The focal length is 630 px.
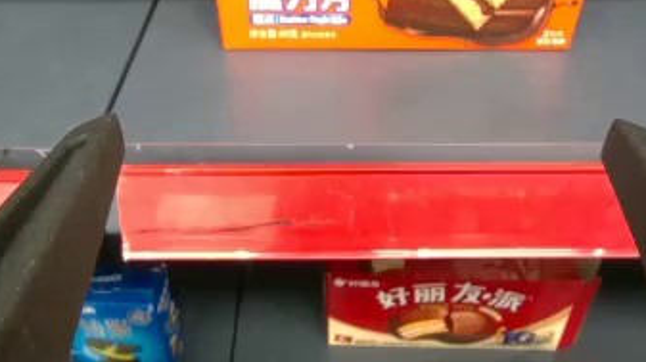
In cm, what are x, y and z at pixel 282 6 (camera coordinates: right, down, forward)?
(-1.9, -8.2, 29.5)

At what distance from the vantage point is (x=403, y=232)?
261 millimetres

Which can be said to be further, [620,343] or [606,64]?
[620,343]

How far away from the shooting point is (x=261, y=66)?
0.301 m

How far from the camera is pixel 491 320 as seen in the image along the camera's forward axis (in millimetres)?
621

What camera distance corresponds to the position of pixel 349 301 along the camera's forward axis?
1.983 feet

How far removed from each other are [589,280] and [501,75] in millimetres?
362

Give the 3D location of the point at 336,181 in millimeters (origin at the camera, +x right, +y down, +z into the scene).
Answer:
(6, 0, 253)

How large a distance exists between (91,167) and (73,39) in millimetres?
239

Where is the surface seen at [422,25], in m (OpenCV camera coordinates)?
(0.049, -0.076, 0.305)

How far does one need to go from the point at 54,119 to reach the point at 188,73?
6.3cm

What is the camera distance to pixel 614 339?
25.29 inches

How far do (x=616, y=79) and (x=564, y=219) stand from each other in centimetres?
8.3

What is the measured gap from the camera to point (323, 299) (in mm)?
677

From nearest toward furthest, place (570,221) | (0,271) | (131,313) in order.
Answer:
(0,271)
(570,221)
(131,313)

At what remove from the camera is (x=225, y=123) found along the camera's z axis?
0.268 m

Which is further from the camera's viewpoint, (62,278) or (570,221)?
(570,221)

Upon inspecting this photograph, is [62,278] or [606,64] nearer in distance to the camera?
[62,278]

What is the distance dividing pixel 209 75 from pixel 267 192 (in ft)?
0.242

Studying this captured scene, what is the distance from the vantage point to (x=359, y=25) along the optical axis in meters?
0.303

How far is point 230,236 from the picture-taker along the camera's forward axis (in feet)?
0.859

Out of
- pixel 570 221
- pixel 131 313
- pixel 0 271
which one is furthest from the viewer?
pixel 131 313

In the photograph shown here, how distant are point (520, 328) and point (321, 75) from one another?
0.432 m
